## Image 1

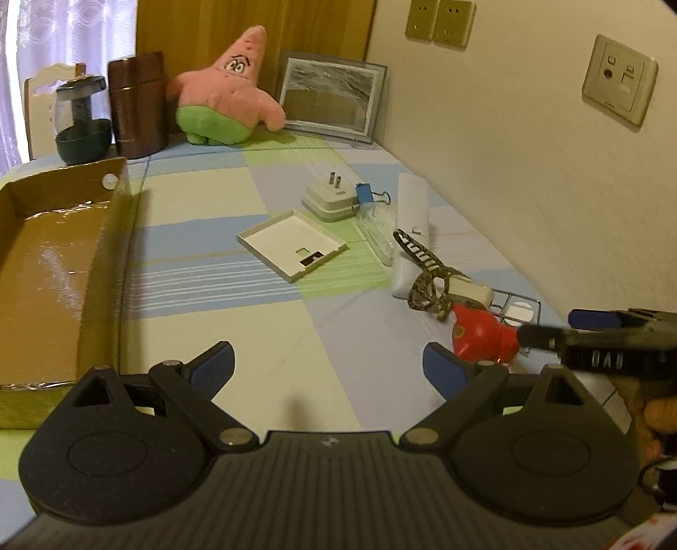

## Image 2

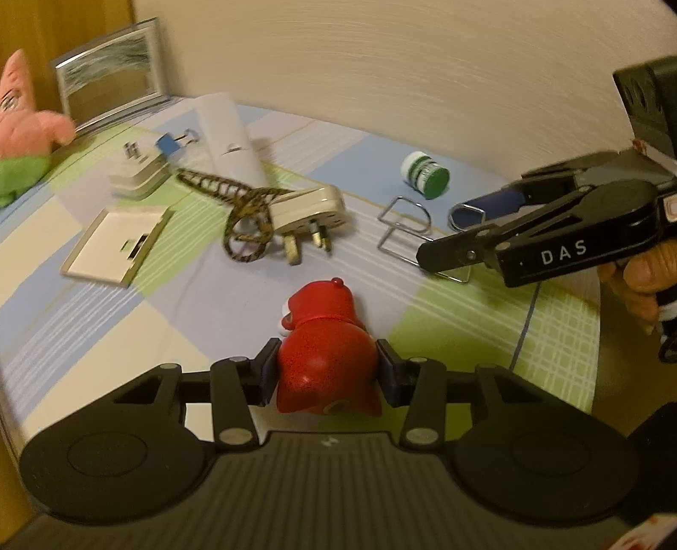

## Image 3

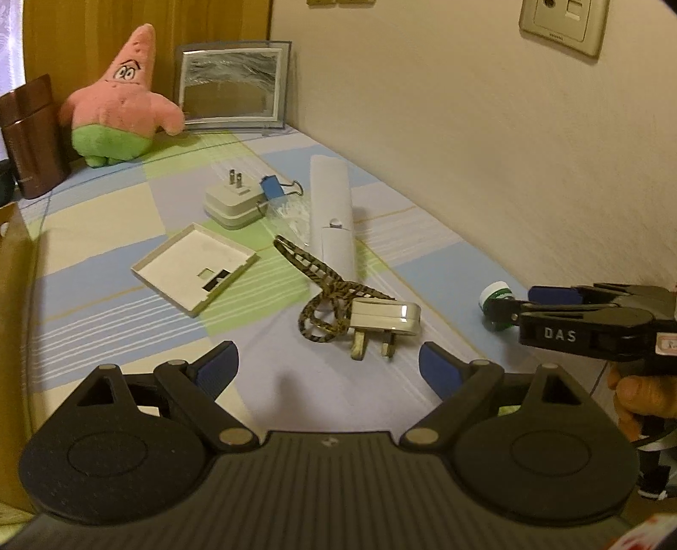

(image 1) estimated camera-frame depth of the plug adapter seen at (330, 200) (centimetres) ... 37
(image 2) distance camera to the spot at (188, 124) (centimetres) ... 37
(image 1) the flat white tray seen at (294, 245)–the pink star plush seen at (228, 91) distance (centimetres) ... 32
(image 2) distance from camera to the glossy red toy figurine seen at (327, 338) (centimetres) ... 12
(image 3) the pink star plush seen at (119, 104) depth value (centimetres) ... 33
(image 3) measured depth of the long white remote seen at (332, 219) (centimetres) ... 26
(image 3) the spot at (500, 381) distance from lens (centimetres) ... 8
